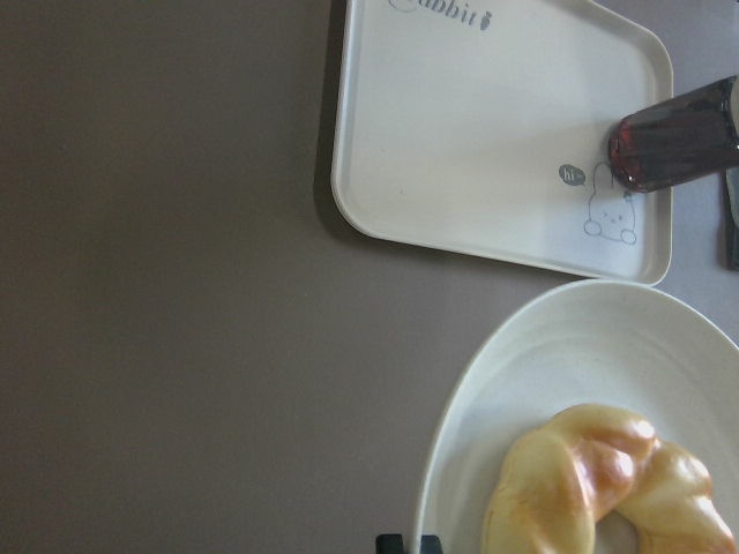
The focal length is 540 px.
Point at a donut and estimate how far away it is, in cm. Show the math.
Location: (598, 461)
Edge pixels: (500, 478), (709, 478)
Size in pixels = 709 - 500 = 209 px
True size ~ 8.1 cm
Distance = focal length * true size / size in pixels = 540 * 8.1 / 209 = 20.9 cm
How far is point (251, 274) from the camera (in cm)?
30.8
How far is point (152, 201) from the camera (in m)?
0.29
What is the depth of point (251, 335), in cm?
30.5
